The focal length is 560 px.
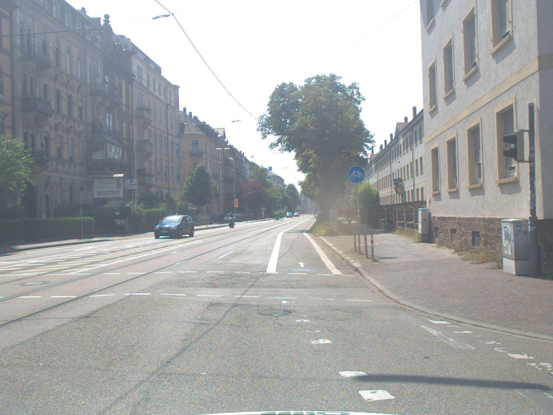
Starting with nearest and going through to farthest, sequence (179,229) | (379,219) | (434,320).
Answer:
(434,320) < (179,229) < (379,219)

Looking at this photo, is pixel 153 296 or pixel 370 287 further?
pixel 370 287

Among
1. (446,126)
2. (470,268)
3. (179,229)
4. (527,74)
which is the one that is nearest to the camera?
(527,74)

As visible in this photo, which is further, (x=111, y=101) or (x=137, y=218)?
(x=111, y=101)

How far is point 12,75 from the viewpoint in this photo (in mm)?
39826

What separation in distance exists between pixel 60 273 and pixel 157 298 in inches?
253

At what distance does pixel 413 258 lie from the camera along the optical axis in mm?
15720

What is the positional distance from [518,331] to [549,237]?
406cm

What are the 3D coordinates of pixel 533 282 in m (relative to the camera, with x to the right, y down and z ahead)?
(4.79, 1.33, 10.41)

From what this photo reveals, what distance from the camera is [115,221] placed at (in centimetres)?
4532

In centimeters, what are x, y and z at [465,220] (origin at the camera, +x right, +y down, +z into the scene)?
(569, 36, 1679)

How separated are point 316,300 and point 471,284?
3.26m

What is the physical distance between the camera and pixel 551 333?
731 cm

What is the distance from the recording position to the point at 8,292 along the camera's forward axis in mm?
11866

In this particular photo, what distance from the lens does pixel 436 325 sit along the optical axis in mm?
7834

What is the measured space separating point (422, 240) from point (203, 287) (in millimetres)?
12844

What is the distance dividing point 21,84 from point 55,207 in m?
9.80

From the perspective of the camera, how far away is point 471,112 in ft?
51.8

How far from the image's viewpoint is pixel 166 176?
7950 centimetres

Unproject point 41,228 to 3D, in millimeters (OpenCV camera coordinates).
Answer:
(-13800, 1174, 32787)

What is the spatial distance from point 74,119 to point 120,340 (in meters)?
46.5

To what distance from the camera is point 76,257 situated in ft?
70.1

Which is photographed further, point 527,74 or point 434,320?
point 527,74
